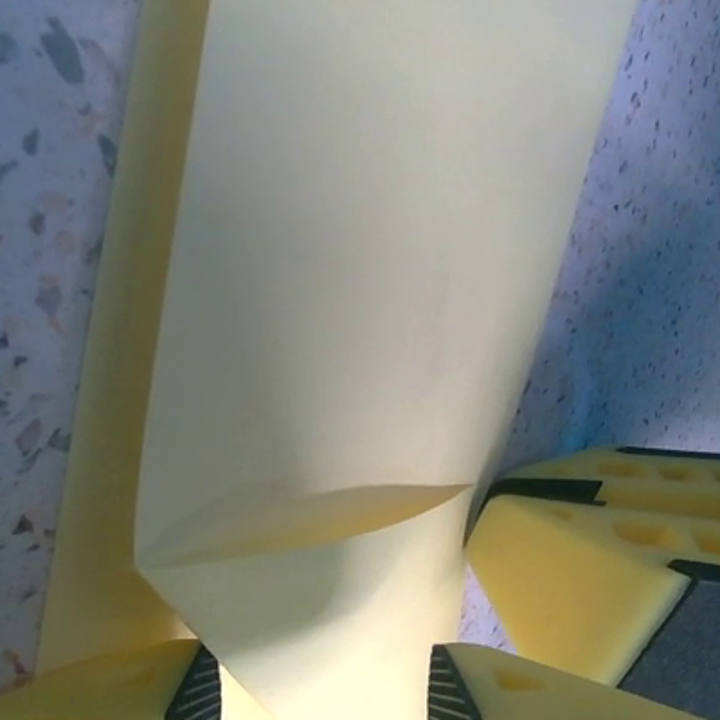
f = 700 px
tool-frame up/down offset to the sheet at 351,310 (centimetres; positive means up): 4
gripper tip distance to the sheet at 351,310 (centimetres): 5
